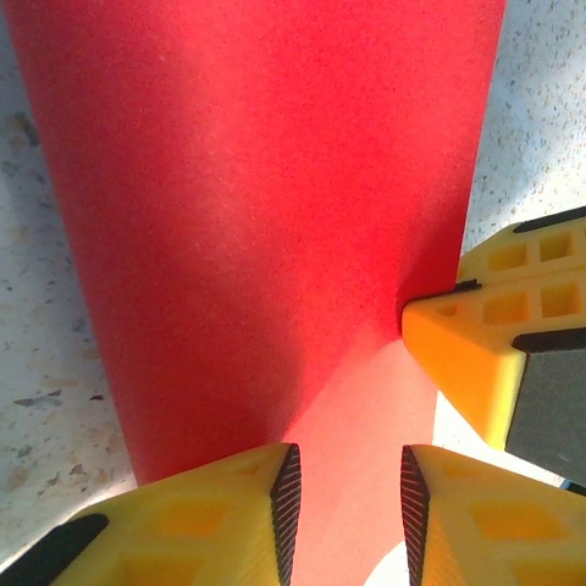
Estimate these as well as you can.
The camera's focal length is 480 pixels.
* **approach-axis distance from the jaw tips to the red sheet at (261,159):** 1.6 centimeters
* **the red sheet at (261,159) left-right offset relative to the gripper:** left by 1.6 centimeters
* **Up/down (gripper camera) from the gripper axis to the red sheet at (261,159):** up
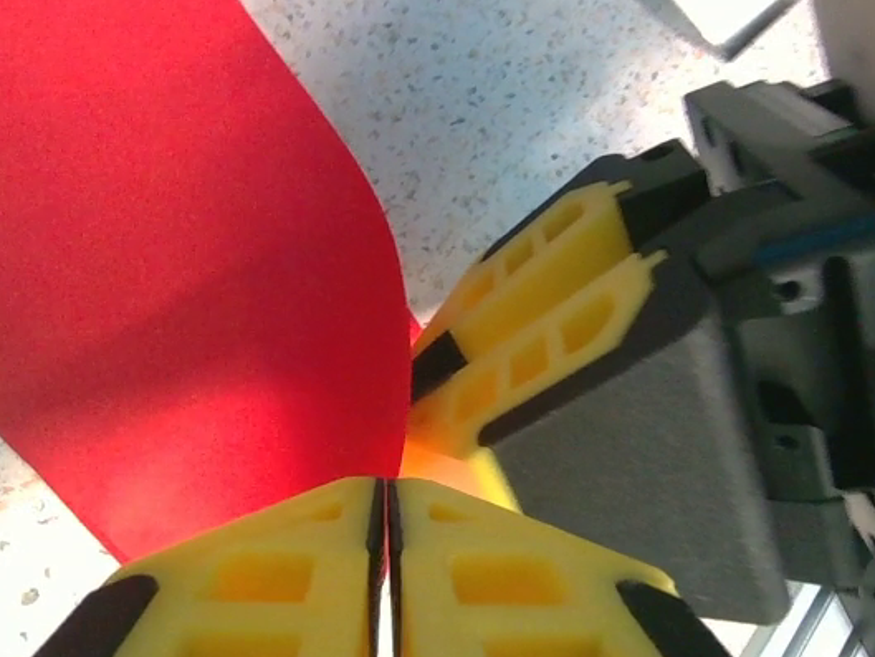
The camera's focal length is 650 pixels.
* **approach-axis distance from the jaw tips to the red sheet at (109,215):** 6.7 centimeters
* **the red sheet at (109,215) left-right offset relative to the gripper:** left by 6.3 centimeters
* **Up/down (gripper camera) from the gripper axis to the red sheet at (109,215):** up
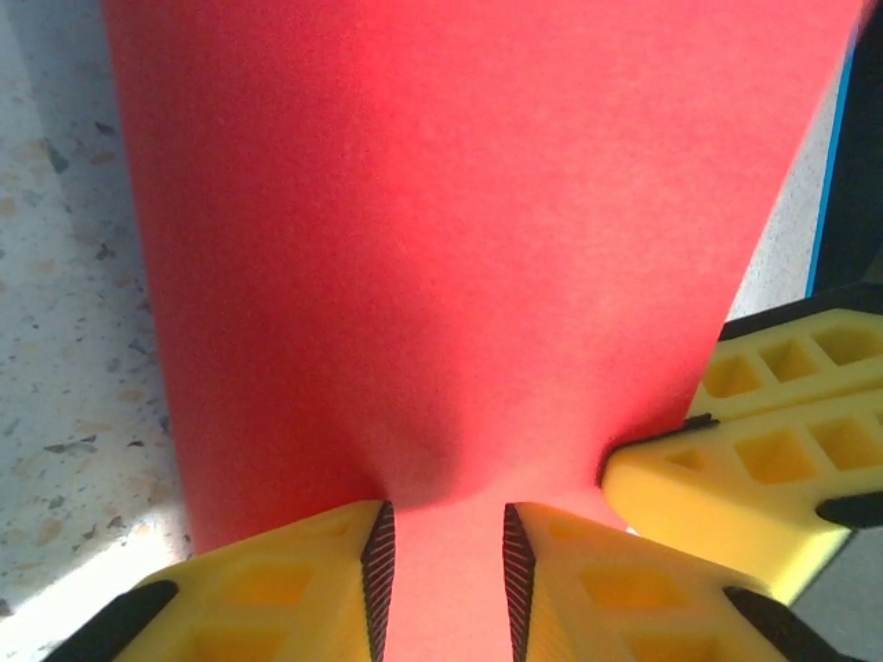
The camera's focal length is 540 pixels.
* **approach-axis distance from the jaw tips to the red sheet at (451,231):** 0.6 centimeters
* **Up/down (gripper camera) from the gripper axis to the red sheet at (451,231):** up
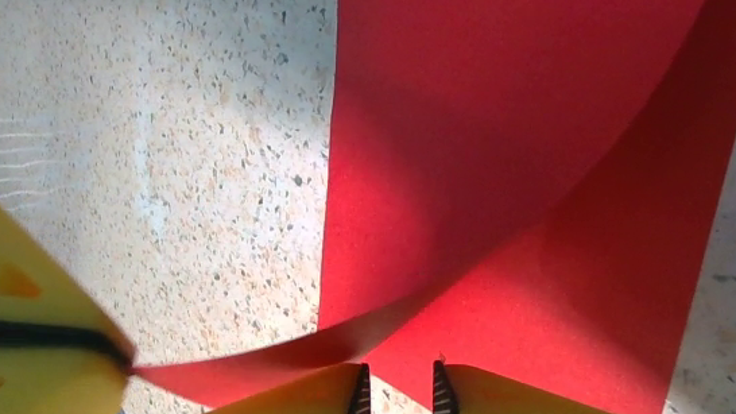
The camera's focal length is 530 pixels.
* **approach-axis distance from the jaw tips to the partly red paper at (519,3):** 4.2 centimeters
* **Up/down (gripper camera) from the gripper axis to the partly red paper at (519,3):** up
